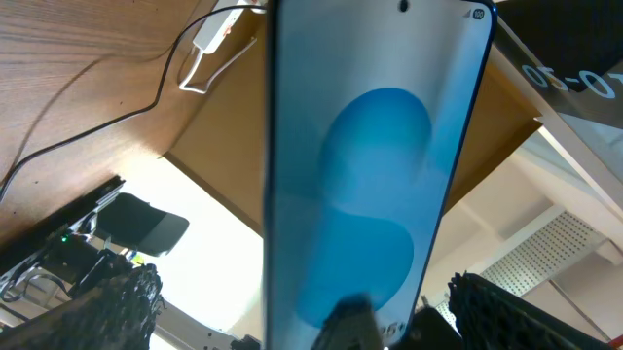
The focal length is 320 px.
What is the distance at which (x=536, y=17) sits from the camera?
2.193 feet

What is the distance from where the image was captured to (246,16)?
668mm

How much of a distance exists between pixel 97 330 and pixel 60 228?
0.57 metres

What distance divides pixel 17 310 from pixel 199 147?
0.61m

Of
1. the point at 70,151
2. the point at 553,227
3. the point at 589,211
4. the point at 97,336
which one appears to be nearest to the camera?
the point at 97,336

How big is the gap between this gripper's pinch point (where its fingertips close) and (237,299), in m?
2.84

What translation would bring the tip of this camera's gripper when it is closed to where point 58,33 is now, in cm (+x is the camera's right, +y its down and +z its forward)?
(-19.7, -14.5, 14.9)

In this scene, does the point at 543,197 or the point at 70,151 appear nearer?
the point at 70,151

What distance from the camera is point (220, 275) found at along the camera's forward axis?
2.62 m

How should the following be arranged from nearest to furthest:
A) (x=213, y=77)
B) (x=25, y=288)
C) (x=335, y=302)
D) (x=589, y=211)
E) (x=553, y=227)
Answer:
(x=335, y=302)
(x=25, y=288)
(x=213, y=77)
(x=589, y=211)
(x=553, y=227)

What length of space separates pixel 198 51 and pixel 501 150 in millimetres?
919

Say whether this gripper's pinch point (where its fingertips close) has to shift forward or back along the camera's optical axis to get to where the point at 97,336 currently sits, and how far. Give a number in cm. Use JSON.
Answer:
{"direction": "back", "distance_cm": 2.3}

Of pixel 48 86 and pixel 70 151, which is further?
pixel 70 151

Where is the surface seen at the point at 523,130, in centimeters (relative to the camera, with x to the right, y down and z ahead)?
(65.7, -14.0, 97.6)

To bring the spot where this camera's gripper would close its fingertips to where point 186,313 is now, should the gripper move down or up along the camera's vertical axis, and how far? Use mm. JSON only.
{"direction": "down", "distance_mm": 186}

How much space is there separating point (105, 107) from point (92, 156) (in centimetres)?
11.4

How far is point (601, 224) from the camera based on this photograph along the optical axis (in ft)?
7.01

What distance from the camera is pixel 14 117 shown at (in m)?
0.27

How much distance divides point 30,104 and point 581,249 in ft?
10.21

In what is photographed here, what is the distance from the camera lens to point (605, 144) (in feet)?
3.04

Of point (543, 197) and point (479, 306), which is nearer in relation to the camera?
point (479, 306)

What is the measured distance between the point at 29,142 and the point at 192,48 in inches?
11.44

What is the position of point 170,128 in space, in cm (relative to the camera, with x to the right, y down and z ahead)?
(-35.5, -11.8, 79.1)

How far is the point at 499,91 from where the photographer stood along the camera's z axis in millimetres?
946

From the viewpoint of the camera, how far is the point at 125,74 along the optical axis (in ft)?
1.25

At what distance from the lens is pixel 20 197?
14.52 inches

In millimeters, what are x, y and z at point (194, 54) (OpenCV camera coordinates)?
(-206, -211, 550)
